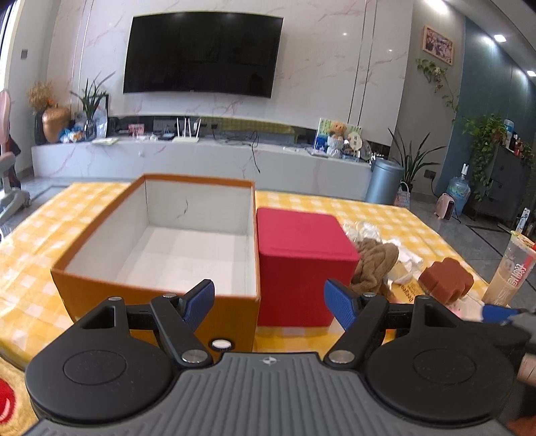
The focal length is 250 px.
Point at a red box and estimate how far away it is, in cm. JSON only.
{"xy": [304, 250], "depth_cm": 26.7}
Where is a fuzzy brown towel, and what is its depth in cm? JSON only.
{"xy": [378, 258], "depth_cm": 36.0}
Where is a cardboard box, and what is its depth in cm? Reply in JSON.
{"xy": [172, 232], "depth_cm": 44.7}
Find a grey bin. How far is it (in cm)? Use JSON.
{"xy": [388, 173], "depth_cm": 162.9}
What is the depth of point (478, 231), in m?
1.85
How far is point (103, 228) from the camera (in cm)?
27.9
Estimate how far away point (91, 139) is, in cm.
153.8
